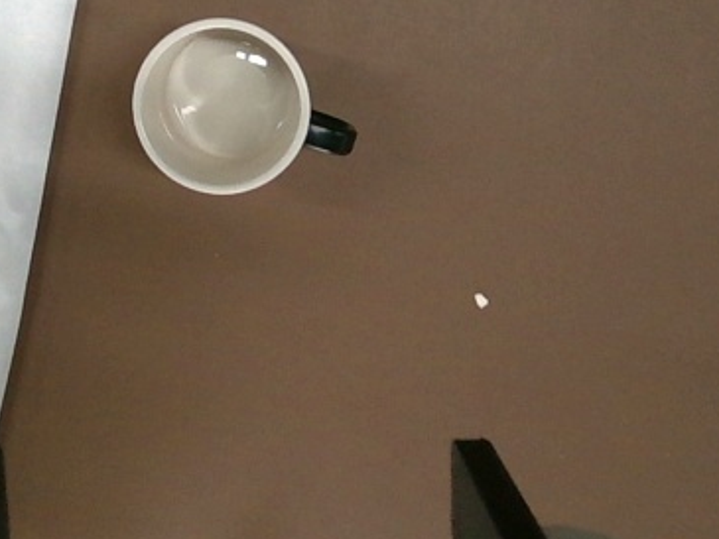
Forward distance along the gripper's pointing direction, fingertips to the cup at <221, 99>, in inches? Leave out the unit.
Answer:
13.2
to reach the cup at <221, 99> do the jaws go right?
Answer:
no
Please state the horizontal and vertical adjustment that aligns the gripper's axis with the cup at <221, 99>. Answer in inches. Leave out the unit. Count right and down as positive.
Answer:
[-0.9, -2.8]
